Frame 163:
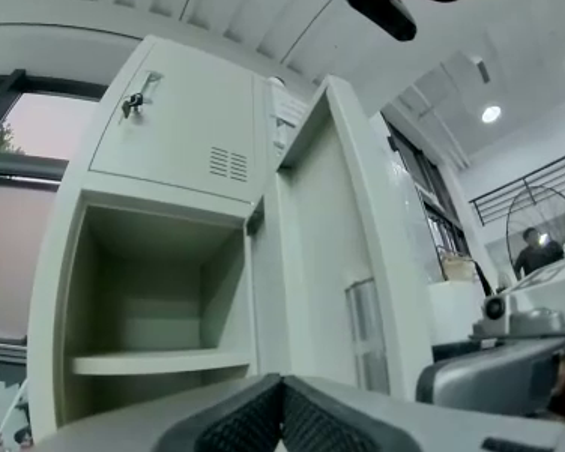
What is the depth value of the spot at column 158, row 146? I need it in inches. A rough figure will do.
That's 13 inches.

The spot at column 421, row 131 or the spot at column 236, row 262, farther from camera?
The more distant is the spot at column 421, row 131.

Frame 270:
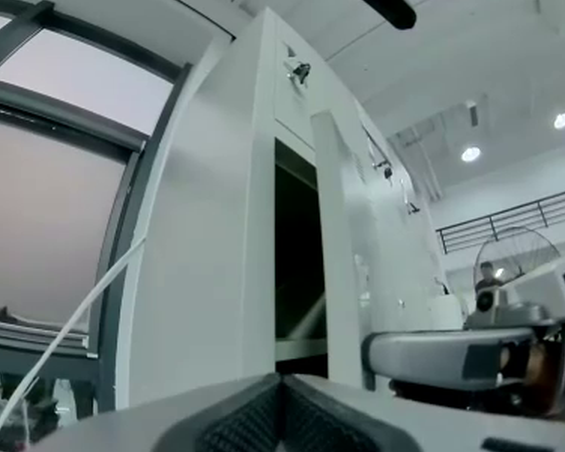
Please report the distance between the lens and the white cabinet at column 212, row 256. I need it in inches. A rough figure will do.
Somewhere near 8 inches.

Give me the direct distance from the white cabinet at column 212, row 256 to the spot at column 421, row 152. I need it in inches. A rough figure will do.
I'd say 220 inches.

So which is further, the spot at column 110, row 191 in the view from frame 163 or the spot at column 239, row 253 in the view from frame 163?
the spot at column 239, row 253 in the view from frame 163

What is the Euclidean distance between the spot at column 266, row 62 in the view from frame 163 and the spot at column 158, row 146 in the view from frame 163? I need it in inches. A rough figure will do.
I get 58 inches.

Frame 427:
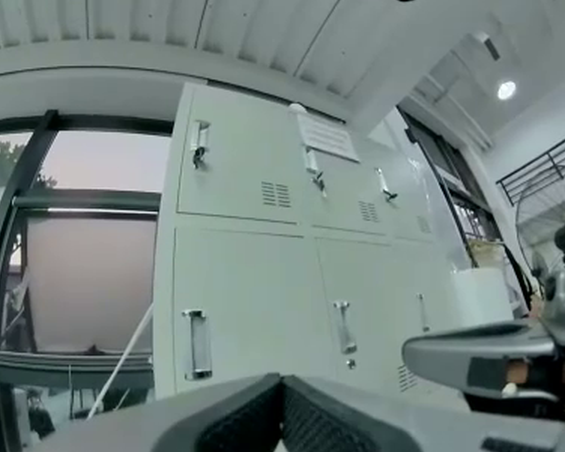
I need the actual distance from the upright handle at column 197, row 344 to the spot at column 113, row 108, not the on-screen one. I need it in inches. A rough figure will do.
Straight line: 65 inches.

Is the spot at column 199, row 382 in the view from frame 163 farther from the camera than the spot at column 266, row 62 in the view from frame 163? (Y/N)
N.

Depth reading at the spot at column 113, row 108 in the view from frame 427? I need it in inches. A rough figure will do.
I'd estimate 49 inches.

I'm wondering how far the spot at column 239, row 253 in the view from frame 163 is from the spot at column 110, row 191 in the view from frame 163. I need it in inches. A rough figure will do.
Just about 9 inches.

